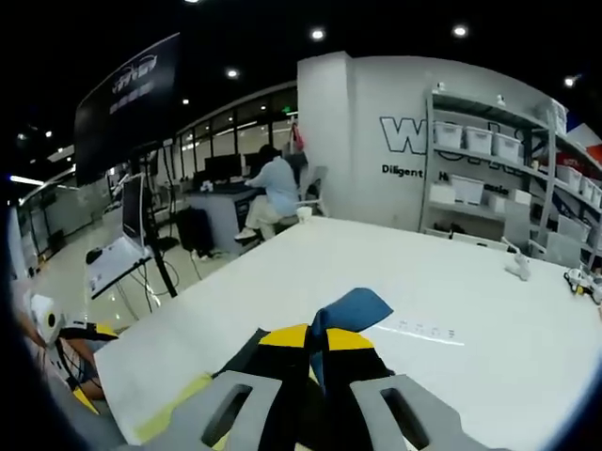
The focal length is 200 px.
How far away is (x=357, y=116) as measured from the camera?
86.21 inches

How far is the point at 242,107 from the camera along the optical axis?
3.45 metres

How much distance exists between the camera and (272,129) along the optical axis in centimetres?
335.9

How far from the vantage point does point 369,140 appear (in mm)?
2254

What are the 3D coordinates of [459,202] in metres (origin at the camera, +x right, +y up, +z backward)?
(1.535, 0.341, -1.647)

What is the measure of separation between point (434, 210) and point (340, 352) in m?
2.49

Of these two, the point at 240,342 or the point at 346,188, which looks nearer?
the point at 240,342

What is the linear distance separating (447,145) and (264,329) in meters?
2.00

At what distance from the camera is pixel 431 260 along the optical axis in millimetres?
632

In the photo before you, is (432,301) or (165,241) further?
(165,241)

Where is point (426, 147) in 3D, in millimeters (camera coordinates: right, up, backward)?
(1368, 1055, -1934)

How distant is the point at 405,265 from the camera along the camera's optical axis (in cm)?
61.6

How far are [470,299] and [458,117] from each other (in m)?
2.34

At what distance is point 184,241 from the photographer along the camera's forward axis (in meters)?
2.35

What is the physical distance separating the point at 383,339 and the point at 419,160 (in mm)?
2325

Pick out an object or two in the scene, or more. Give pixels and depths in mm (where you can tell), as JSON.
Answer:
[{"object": "desk", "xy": [225, 209], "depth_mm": 2072}, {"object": "dark garment", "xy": [245, 353]}]

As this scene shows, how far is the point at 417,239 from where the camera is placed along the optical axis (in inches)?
31.48

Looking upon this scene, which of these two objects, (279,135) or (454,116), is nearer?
(454,116)
